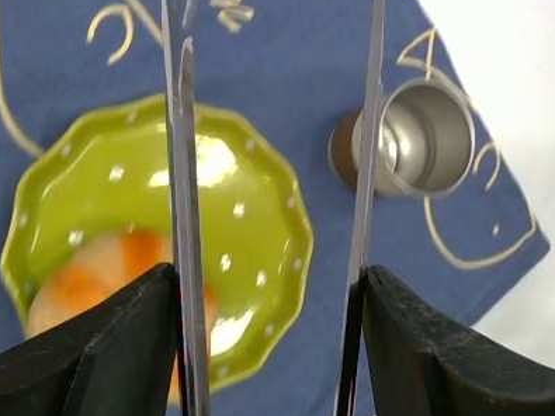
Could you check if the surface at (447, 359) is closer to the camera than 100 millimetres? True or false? true
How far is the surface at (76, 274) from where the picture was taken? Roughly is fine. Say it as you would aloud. three hundred one millimetres
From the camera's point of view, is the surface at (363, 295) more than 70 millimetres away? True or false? true
